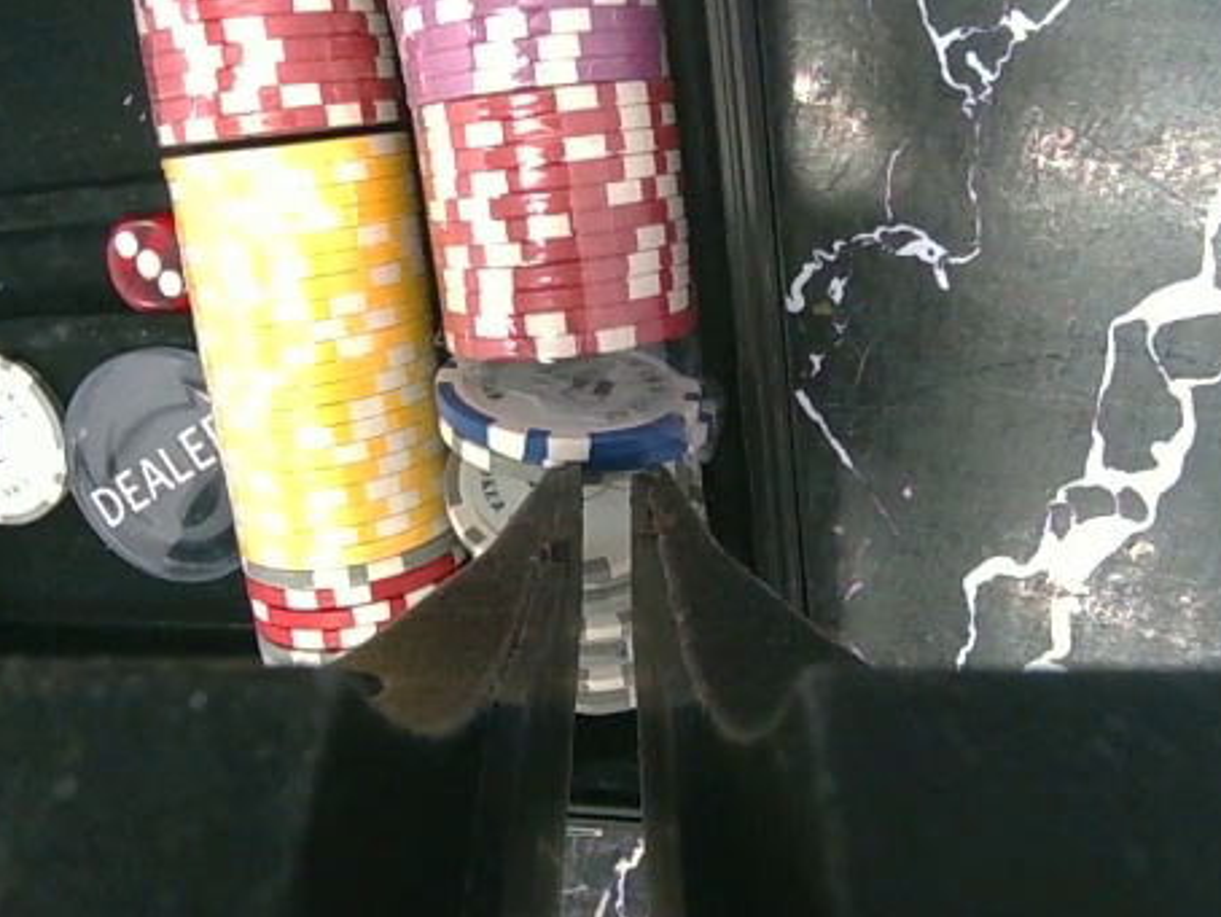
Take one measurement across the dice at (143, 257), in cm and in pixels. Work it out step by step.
True size ~ 1.7 cm
Edges: (138, 220), (151, 310)
Apparent size = sqrt((151 - 138)**2 + (310 - 220)**2) = 91 px
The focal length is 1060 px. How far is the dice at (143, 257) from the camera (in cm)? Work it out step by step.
Depth = focal length * true size / apparent size = 1060 * 1.7 / 91 = 19.8 cm
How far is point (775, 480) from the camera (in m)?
0.16
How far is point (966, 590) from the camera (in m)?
0.19
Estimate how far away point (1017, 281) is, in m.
0.18
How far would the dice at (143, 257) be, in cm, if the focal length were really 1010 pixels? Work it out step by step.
Depth = focal length * true size / apparent size = 1010 * 1.7 / 91 = 18.9 cm
